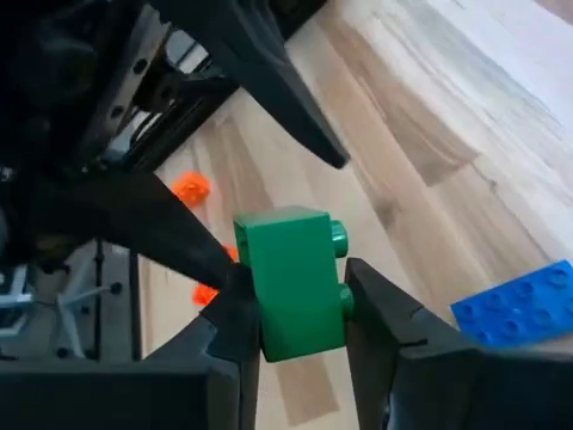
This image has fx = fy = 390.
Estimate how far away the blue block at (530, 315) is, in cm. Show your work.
Physical size ≈ 3.2 cm
Edge pixels: (516, 280), (540, 341)
Apparent size = √((540 − 516)² + (341 − 280)²) = 66 px
Depth = focal length × physical size / apparent size = 390 × 3.2 / 66 = 18.9 cm
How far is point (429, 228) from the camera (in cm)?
27.8
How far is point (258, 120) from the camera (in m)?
0.47
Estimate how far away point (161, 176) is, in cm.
58.8
